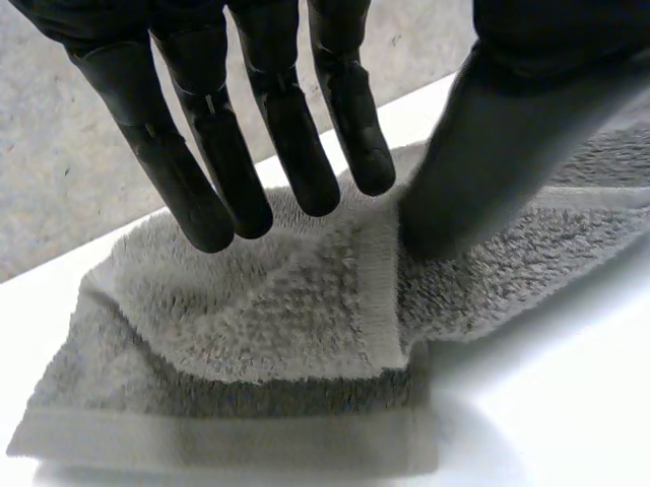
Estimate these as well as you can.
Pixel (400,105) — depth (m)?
The image puts pixel (400,105) at a depth of 0.743 m.
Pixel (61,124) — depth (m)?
The image puts pixel (61,124) at a depth of 0.530 m.
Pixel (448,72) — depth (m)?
The image puts pixel (448,72) at a depth of 0.868 m.
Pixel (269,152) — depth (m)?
The image puts pixel (269,152) at a depth of 0.694 m.
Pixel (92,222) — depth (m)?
The image puts pixel (92,222) at a depth of 0.574 m.
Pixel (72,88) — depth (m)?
The image puts pixel (72,88) at a depth of 0.528 m.
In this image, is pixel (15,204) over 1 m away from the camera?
no
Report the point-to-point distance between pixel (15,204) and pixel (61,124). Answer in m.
From pixel (15,204) to pixel (61,124) it is 0.122 m.
